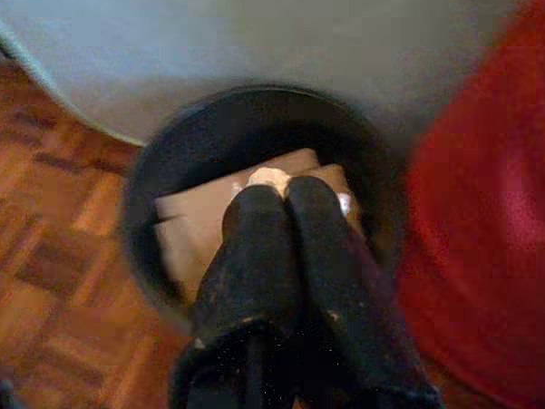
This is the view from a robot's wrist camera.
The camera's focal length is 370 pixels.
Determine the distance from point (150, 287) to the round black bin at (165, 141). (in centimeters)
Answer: 15.0 cm
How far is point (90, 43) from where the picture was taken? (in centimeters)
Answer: 44.0 cm
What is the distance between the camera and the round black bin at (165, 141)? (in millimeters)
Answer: 385 mm
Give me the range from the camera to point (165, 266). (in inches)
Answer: 15.3 in
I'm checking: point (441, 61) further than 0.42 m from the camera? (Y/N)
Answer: N
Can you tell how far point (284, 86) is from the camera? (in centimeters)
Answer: 38.3 cm
